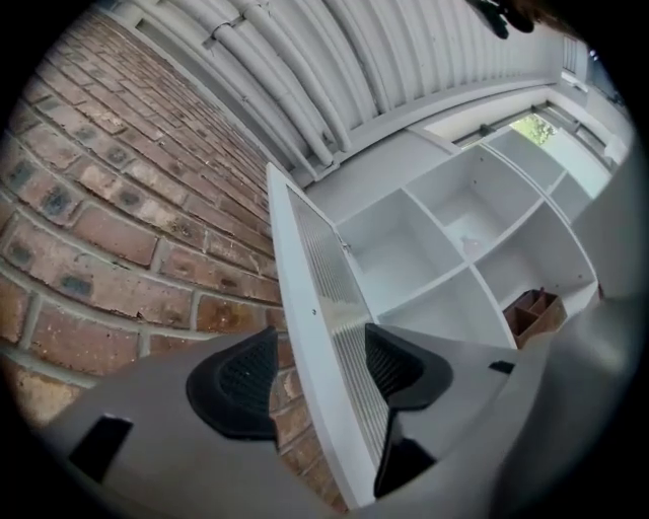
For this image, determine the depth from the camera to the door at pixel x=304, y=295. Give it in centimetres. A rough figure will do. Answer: 16 centimetres
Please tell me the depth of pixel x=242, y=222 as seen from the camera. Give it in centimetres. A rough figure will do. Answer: 32 centimetres
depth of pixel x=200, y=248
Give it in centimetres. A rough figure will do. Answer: 19 centimetres
